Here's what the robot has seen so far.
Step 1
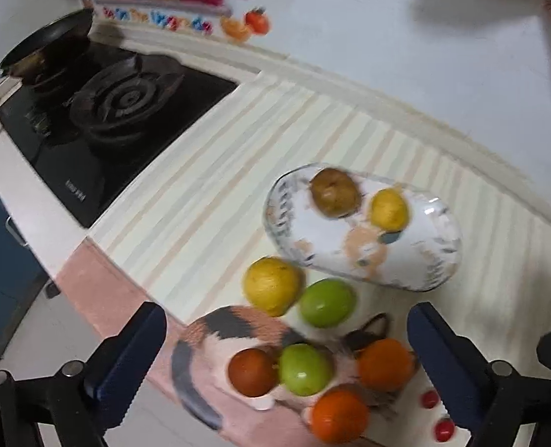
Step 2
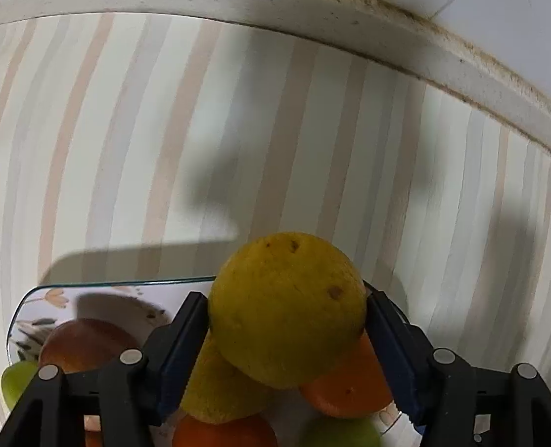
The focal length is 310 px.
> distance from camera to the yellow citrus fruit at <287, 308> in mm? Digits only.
92
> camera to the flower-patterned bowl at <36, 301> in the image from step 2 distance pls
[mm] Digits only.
139
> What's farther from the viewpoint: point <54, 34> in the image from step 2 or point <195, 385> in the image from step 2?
point <54, 34> in the image from step 2
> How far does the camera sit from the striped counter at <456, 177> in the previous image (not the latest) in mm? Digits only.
459
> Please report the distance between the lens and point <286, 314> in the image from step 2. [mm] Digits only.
91
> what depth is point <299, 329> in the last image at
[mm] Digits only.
90
